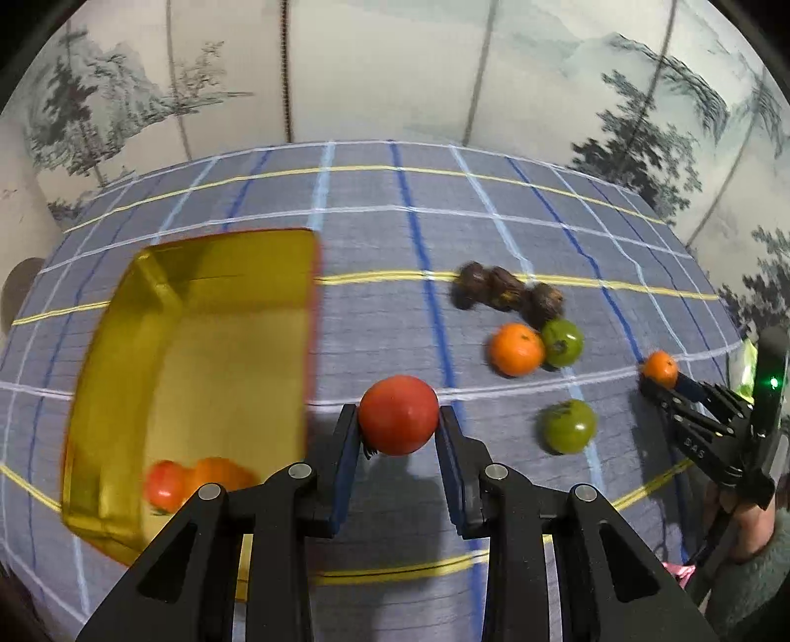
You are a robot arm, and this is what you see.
(1) If a laser pointer's dot moved from the green tomato at (563, 340) to the red tomato at (399, 409) on a screen displaying this picture, would it travel right or left?
Solution: left
(2) If you cut the photo vertically between the green tomato at (563, 340) and the red tomato at (399, 409), would the red tomato at (399, 409) be on the right-hand piece?
Solution: no
(3) After exchanging the positions of the red tomato at (399, 409) and the green tomato at (563, 340), would the camera see the green tomato at (563, 340) as the nearer of the two?
Solution: yes
(4) Is it false that the red tomato at (399, 409) is closer to the camera than the orange fruit at (517, 350)?
Solution: no
